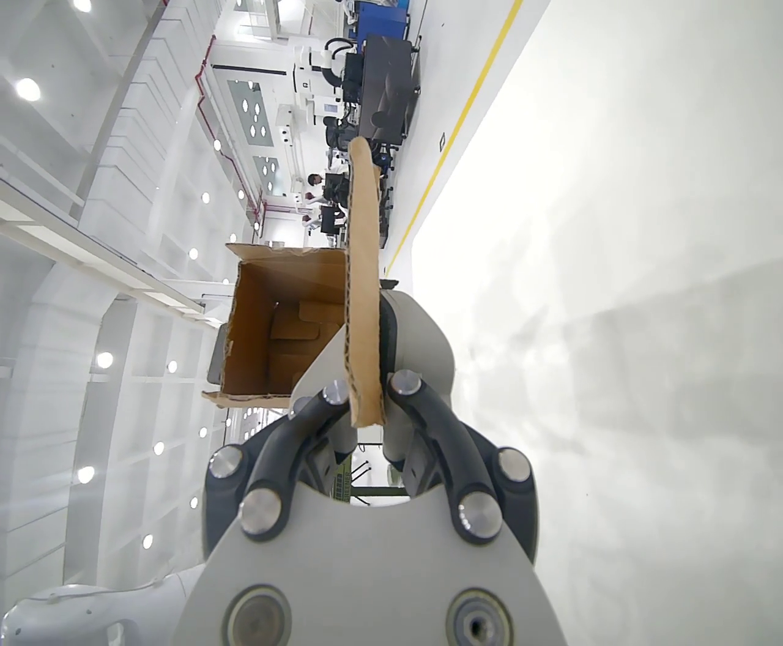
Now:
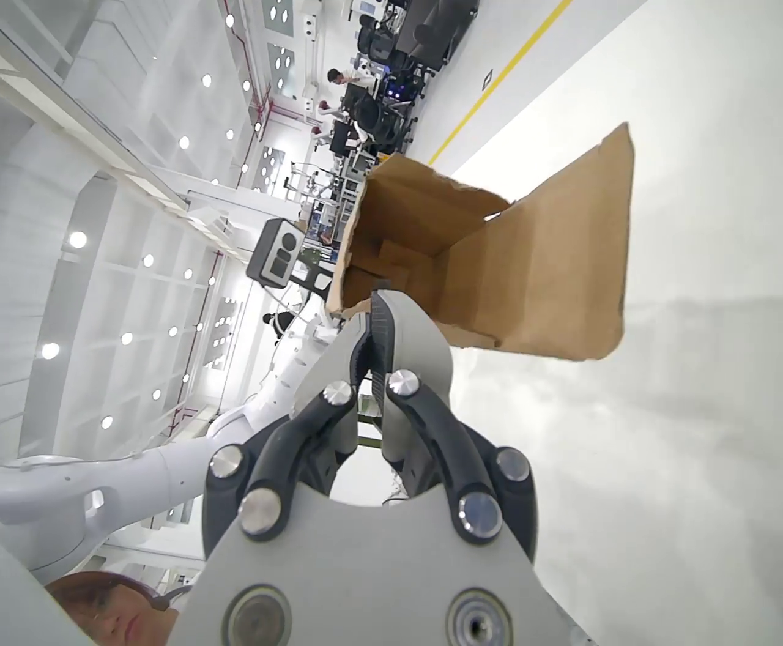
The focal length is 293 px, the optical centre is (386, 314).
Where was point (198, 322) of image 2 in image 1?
[226, 417]
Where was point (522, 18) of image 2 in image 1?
[459, 84]
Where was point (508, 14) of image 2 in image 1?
[446, 83]
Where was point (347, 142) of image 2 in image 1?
[335, 221]
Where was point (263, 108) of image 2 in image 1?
[259, 209]
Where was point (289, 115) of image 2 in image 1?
[282, 210]
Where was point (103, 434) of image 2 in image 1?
[145, 555]
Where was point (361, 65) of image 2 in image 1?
[335, 155]
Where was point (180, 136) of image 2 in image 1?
[189, 248]
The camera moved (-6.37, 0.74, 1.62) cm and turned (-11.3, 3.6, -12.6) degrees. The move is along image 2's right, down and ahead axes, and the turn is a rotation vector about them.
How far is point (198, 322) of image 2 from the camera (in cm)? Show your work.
In image 1: (226, 417)
Lens distortion: small
With the camera's turn undone = (226, 417) rotated by (11.3, -3.6, 12.6) degrees = (195, 320)
Parallax in x = 195 - 198 = -3 px, too small to triangulate
Depth by eye ≈ 631.7 cm
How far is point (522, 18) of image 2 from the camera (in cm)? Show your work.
In image 1: (459, 84)
Lens distortion: too large to triangulate
Depth by eye ≈ 157.5 cm
